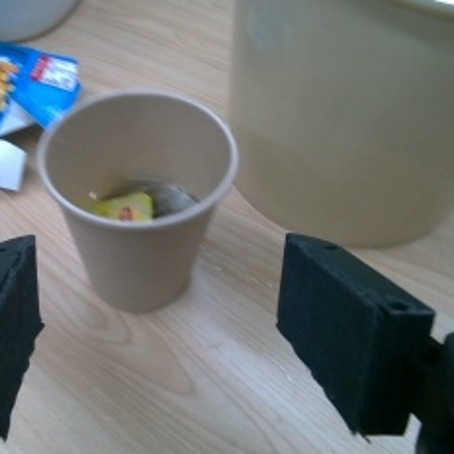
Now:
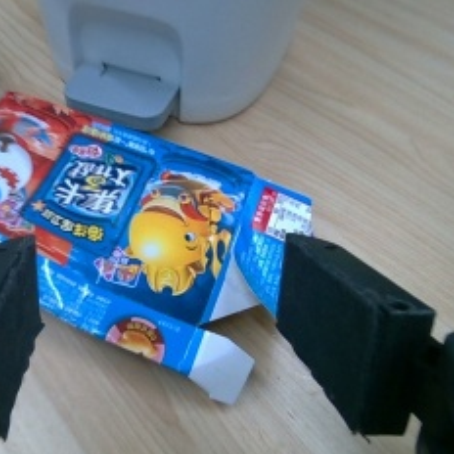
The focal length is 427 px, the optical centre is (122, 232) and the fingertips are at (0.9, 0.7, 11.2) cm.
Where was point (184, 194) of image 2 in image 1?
out of view
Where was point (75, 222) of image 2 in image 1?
out of view
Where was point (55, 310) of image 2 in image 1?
out of view
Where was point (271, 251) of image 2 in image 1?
[43, 91]
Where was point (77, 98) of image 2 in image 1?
out of view
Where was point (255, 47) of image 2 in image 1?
out of view
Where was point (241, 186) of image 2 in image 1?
[24, 57]
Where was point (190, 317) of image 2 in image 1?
out of view
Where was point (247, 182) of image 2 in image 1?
[29, 55]
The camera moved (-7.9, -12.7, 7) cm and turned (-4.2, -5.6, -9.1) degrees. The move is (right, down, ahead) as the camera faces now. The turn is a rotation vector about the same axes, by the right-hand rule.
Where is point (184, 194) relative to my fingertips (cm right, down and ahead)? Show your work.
Same point in image 1: out of view, so can't triangulate
Depth by eye ~ 22.1 cm
Right of the camera = (x - centre x) * depth / focal length = (184 - 122) * 22.1 / 427 = 3.2 cm
Down from the camera = (y - centre y) * depth / focal length = (194 - 232) * 22.1 / 427 = -2.0 cm
From the fingertips = (right, down, depth) - fingertips = (3.2, -2.0, 22.1) - (0.9, 0.7, 11.2) = (2.3, -2.7, 10.9) cm
Is that point where the fingertips would close? no
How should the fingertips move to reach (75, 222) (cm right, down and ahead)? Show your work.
Same point in image 1: out of view, so can't triangulate
Depth by eye ~ 21.2 cm
Right of the camera = (x - centre x) * depth / focal length = (75 - 122) * 21.2 / 427 = -2.3 cm
Down from the camera = (y - centre y) * depth / focal length = (222 - 232) * 21.2 / 427 = -0.5 cm
From the fingertips = (right, down, depth) - fingertips = (-2.3, -0.5, 21.2) - (0.9, 0.7, 11.2) = (-3.2, -1.2, 10.0) cm
Is that point where the fingertips would close? no
